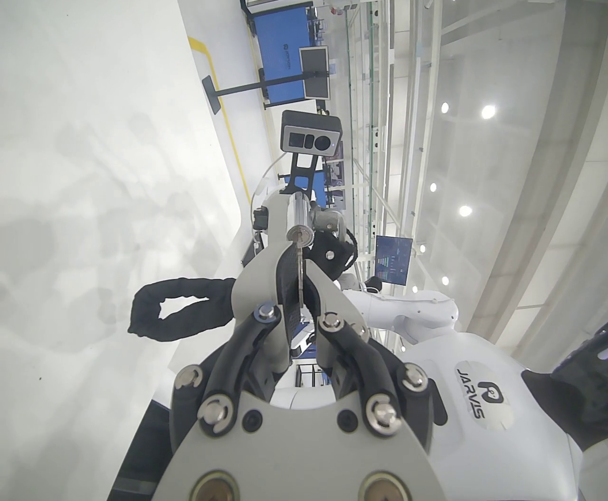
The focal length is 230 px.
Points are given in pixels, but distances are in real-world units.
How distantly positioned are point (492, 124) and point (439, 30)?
1.783m

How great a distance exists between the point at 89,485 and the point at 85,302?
0.595 feet

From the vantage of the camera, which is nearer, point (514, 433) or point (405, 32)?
point (514, 433)

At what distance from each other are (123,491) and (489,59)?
17.069 ft

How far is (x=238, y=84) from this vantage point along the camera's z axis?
9.792 feet

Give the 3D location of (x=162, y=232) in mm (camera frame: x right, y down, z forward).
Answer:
(-216, -43, 353)

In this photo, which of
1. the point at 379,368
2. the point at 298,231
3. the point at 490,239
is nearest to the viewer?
the point at 379,368

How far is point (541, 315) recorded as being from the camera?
3159mm

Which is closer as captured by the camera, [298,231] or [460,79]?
[298,231]

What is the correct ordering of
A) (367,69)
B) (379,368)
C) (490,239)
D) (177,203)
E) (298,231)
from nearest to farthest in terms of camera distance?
(379,368), (298,231), (177,203), (490,239), (367,69)

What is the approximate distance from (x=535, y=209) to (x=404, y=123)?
9.463ft

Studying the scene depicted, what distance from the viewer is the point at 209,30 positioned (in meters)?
2.219

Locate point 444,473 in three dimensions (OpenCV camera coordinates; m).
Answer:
(0.187, 0.275, 0.266)

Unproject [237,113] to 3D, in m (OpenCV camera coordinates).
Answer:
(-0.815, -1.941, 2.937)

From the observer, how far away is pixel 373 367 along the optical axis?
0.232 ft

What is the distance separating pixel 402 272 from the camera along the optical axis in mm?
3394

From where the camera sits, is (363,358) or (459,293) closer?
(363,358)

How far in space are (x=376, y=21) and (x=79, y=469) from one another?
229.11 inches

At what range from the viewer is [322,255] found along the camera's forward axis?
0.181m

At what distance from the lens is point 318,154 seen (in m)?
0.266

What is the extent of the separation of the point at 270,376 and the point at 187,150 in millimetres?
485

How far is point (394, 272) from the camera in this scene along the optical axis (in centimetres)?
344.6

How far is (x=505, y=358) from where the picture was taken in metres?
0.361
